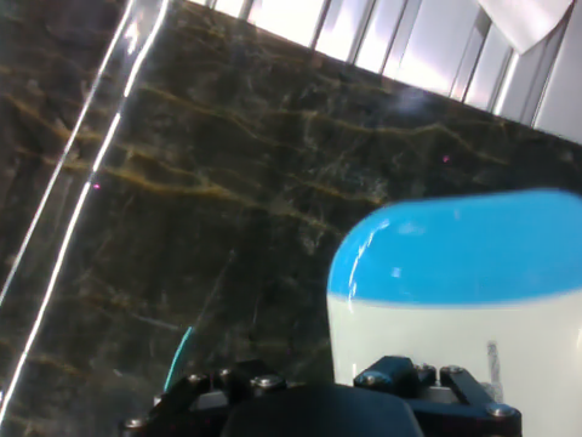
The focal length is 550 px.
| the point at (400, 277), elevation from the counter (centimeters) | 2.3 |
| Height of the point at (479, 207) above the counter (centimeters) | 1.8 |
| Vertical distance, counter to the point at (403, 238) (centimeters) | 1.9 |
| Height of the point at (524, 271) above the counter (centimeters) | 2.8 |
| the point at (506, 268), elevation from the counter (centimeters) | 2.7 |
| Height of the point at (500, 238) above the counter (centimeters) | 2.3 |
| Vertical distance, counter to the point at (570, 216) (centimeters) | 2.2 |
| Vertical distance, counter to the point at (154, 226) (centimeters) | 0.0 |
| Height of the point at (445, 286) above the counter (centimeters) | 2.7 |
